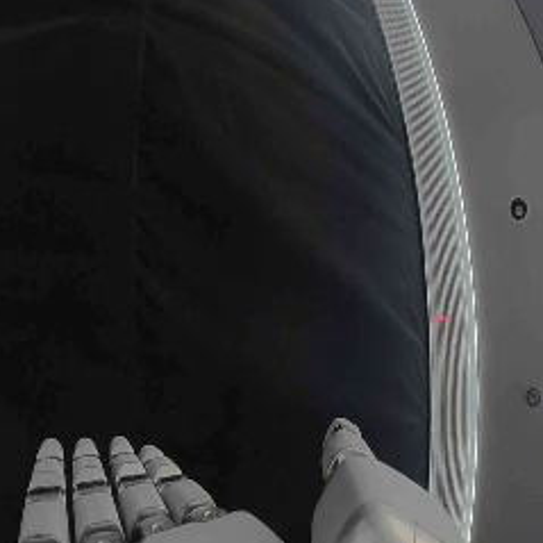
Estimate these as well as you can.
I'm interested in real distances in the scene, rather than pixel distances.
point (x=266, y=107) distance from point (x=194, y=203): 38.8 centimeters
point (x=266, y=107) vs point (x=194, y=203) farther: point (x=266, y=107)
est. distance point (x=203, y=178) to point (x=46, y=210): 35.2 centimeters
3D distance between point (x=264, y=46) and point (x=160, y=48): 40.0 centimeters
range to point (x=46, y=210): 46.4 centimeters
point (x=110, y=69) depth from viewpoint: 58.9 centimeters
point (x=160, y=48) camera range: 69.0 centimeters
